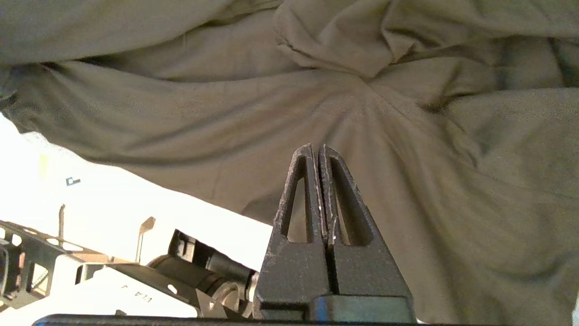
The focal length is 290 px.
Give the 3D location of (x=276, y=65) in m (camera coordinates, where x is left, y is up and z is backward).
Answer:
(0.014, 0.088, -0.263)

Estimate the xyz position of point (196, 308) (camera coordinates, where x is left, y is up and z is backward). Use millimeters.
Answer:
(150, -225, -454)

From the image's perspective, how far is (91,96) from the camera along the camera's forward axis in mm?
345

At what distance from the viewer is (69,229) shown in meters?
1.10

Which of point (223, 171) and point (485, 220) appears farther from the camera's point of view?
point (223, 171)

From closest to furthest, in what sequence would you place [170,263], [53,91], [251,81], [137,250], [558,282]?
[558,282]
[251,81]
[53,91]
[170,263]
[137,250]

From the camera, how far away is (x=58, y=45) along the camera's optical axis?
1.169 feet

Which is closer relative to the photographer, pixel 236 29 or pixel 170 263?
pixel 236 29

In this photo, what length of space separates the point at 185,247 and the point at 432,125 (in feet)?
2.18

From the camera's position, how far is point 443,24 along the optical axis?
19.8cm

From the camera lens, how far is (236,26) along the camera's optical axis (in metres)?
0.28

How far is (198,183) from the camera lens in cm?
30.4

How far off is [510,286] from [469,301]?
0.03 metres

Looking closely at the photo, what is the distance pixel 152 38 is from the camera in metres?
0.31

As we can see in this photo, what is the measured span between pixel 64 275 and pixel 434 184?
616mm

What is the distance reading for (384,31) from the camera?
7.96 inches

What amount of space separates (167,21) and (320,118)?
20.0 cm

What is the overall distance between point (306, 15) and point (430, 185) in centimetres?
15.6

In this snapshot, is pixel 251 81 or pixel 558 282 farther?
pixel 251 81

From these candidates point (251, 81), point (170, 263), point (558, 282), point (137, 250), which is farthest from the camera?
point (137, 250)

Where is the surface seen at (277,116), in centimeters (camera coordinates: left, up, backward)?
(1.4, 4.3, -26.2)

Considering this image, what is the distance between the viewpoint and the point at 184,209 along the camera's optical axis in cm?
33.4

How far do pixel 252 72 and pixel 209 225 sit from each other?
0.573ft
